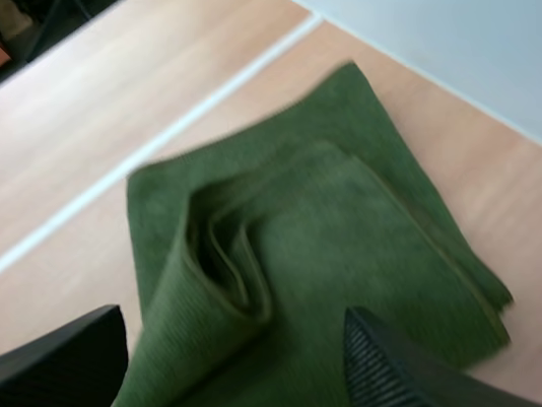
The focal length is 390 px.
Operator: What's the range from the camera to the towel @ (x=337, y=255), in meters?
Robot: 0.209
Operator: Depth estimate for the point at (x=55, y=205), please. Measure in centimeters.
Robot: 32.2
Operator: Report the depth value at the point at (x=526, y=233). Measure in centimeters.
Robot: 21.2
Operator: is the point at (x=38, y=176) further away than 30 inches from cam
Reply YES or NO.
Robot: NO
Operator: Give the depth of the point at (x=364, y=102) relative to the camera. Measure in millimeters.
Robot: 268
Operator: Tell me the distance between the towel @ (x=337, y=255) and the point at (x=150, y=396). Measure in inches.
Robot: 4.5
